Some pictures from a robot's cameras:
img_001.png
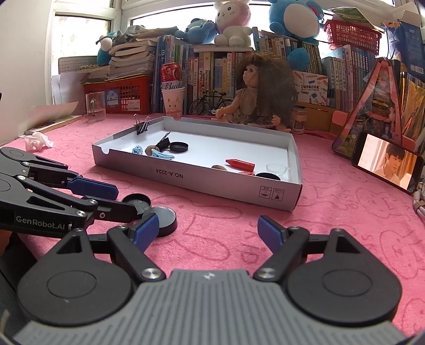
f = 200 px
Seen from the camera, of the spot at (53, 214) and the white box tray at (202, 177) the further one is the white box tray at (202, 177).
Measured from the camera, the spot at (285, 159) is 34 cm away.
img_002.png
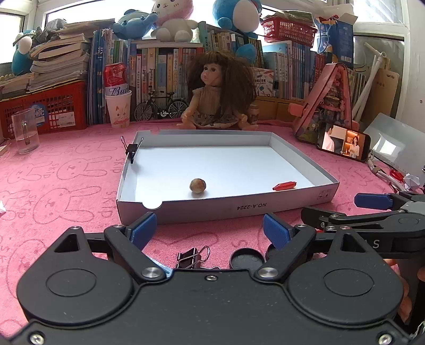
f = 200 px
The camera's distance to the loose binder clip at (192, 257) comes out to 16 cm.
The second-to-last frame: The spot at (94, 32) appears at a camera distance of 70 cm.
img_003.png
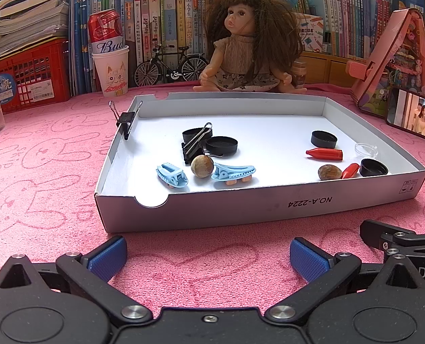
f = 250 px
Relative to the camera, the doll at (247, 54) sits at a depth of 45 cm.
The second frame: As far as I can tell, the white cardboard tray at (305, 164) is 33 cm from the camera.
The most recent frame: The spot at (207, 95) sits 35 cm from the camera.
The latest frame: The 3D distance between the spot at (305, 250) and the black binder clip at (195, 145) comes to 15 cm.
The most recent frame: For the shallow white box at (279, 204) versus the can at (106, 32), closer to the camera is the shallow white box.
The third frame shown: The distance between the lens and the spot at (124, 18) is 46 cm.
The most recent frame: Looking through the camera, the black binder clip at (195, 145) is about 24 cm away.
